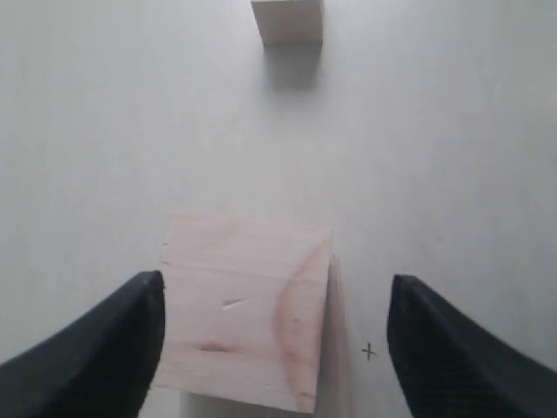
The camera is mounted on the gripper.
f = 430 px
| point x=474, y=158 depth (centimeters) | 29.7 |
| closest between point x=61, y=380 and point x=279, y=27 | point x=61, y=380 |
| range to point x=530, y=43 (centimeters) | 31.8 |
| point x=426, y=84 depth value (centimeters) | 31.8 |
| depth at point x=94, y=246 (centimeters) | 31.0 |
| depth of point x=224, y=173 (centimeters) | 31.5 |
